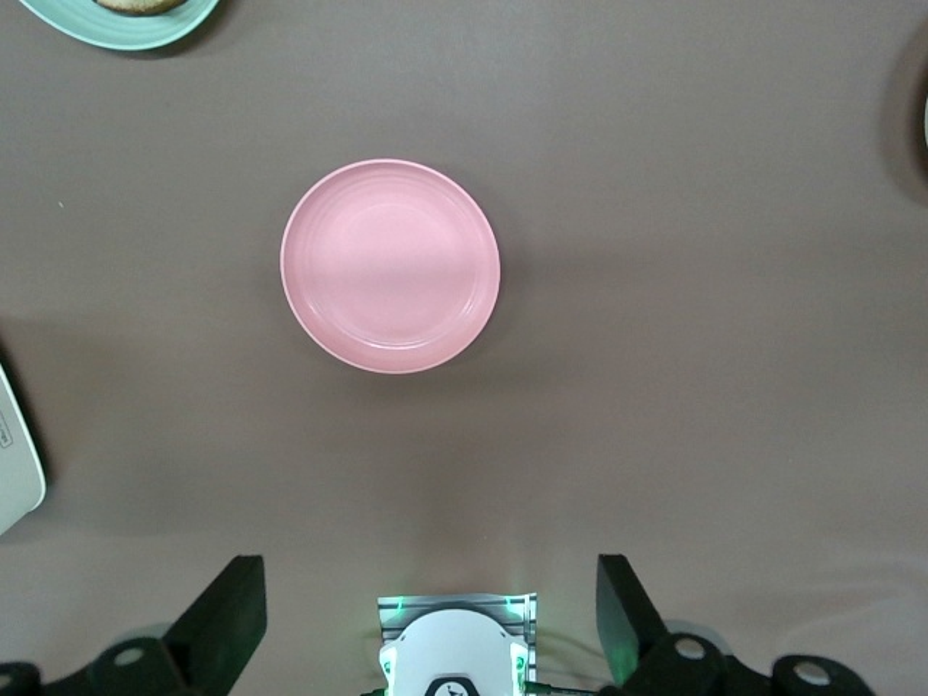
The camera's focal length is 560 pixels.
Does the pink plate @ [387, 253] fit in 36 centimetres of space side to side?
yes
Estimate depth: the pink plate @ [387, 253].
52.6 centimetres
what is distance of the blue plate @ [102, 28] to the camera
44.3 centimetres
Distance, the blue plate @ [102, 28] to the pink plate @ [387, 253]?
28.3 centimetres
